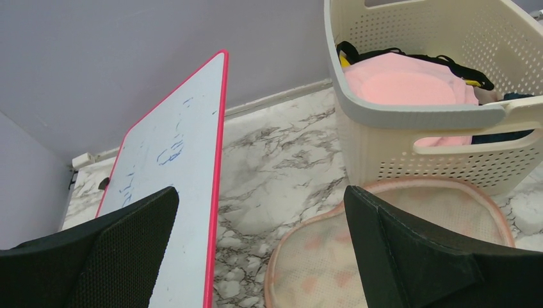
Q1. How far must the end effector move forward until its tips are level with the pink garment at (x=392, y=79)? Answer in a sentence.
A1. The pink garment at (x=392, y=79) lies ahead of the gripper tips, along the gripper axis, by 24.3 centimetres.

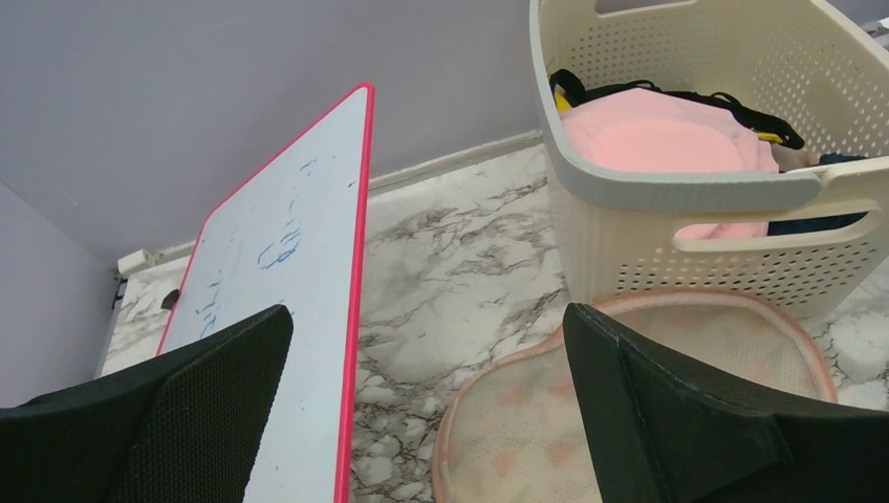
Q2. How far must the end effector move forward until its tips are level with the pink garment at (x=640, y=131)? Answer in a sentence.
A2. The pink garment at (x=640, y=131) lies ahead of the gripper tips, along the gripper axis, by 24.6 centimetres.

